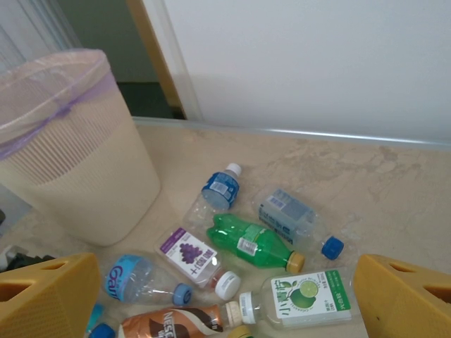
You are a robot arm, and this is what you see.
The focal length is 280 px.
- Tell me the actual length of the green bottle near (252, 242). (Unit: inches) Use a full sentence.
- The length of the green bottle near (252, 242) is about 6.0 inches.
- What would you say the width of the blue cap near (332, 248) is in inches? Use a full sentence.
- The real width of the blue cap near (332, 248) is roughly 1.0 inches.
- i wonder if the green bottle near (252, 242) is wider than 4 inches
(Y/N)
- N
- Estimate, in the real 3D scene, the distance from the yellow cap near (294, 264) to the green bottle near (252, 242). (Unit: inches) Use a full sentence.
- The green bottle near (252, 242) lies at a distance from the yellow cap near (294, 264) of about 2.7 inches.
- Measure the lime-labelled bottle near (317, 298) to the blue cap near (332, 248), straight line. (Unit: inches) Use a full sentence.
- The direct distance between the lime-labelled bottle near (317, 298) and the blue cap near (332, 248) works out to 3.2 inches.
